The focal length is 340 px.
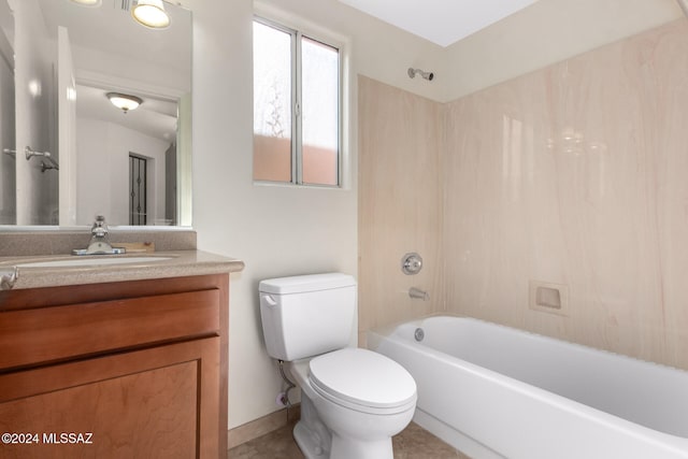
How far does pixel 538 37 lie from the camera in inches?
79.3

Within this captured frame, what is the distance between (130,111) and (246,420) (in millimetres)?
1521

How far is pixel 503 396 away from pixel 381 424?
549mm

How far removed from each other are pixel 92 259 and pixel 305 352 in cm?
93

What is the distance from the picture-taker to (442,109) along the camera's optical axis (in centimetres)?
254

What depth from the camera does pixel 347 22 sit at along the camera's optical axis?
2020mm

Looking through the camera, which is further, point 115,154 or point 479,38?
point 479,38

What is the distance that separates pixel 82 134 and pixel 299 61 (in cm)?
116

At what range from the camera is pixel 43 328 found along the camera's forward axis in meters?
0.75

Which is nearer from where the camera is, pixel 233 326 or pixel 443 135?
pixel 233 326

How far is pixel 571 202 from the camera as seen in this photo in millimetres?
1863

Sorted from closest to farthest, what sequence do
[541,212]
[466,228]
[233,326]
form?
1. [233,326]
2. [541,212]
3. [466,228]

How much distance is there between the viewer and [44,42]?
1.25 m

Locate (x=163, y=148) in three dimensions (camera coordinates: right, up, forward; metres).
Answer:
(-0.80, 0.36, 1.50)

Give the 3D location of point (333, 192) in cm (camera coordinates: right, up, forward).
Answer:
(-6, 21, 197)

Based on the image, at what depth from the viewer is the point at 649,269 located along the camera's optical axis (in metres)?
1.60

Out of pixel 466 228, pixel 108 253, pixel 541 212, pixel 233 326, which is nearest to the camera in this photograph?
pixel 108 253

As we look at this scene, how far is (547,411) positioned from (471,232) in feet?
4.38

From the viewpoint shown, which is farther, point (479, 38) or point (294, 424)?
point (479, 38)

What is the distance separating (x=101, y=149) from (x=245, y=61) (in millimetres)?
766

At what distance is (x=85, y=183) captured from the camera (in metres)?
1.33

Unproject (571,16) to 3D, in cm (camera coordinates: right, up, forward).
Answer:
(127, 118, 187)

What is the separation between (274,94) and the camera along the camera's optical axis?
187 cm
